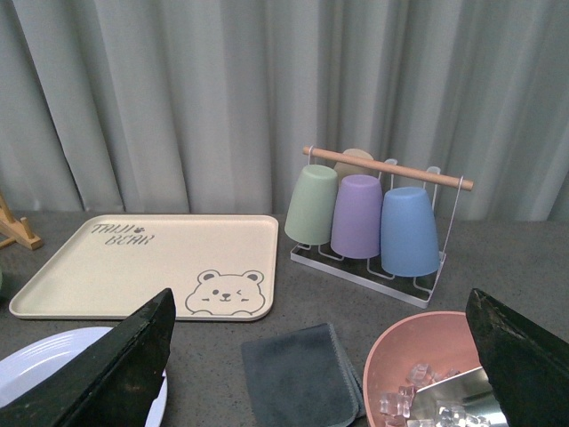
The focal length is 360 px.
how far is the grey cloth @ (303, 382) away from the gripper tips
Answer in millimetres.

Around 336 mm.

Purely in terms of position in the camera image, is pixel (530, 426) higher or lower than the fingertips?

Lower.

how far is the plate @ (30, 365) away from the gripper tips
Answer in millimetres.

Around 450 mm.

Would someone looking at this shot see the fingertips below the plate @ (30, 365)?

No.

